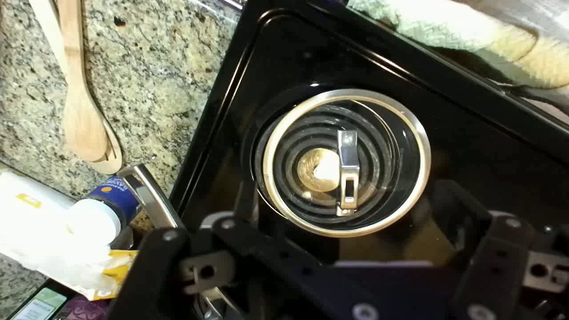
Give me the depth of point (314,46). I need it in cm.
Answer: Roughly 31.1 cm from the viewpoint.
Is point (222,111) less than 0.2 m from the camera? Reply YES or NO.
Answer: NO.
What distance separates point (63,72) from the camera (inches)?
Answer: Maybe 16.2 in.
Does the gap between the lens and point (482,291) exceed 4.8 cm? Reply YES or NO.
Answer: YES.
